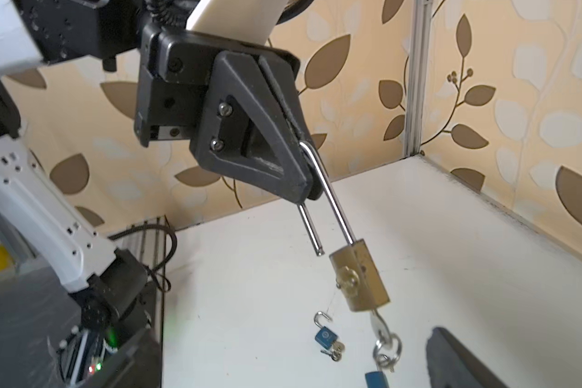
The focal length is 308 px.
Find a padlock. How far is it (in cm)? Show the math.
Pixel: (360, 281)
Edges: (339, 288), (378, 269)
Size in the image = sqrt((378 - 339)**2 + (288 - 269)**2) = 43 px
Actual size ~ 1.9 cm
Distance = focal length * actual size / size in the image = 308 * 1.9 / 43 = 13.6 cm
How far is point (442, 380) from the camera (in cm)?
7.4
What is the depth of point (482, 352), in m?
0.43
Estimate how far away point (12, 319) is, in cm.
56.2
